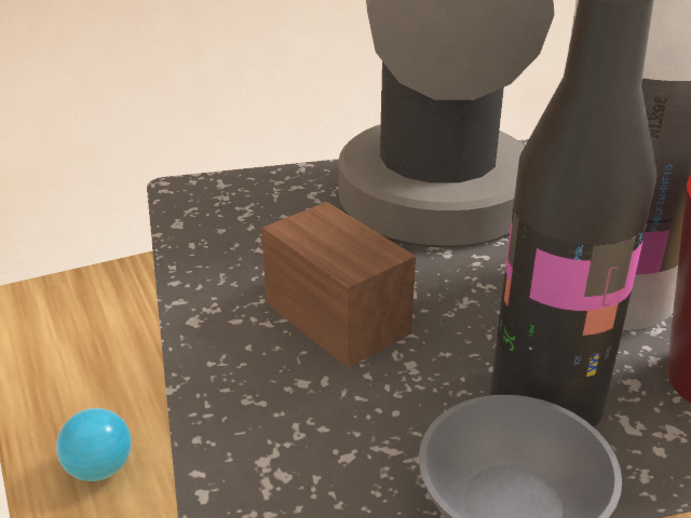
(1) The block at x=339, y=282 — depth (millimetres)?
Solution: 445
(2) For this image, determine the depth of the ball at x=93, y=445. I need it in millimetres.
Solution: 385
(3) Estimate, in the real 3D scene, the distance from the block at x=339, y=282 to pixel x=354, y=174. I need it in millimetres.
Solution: 160
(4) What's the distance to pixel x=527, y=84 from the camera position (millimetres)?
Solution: 2571
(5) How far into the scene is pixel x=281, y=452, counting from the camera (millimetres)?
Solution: 418
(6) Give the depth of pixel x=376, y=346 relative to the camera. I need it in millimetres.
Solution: 479
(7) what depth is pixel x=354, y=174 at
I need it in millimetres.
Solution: 589
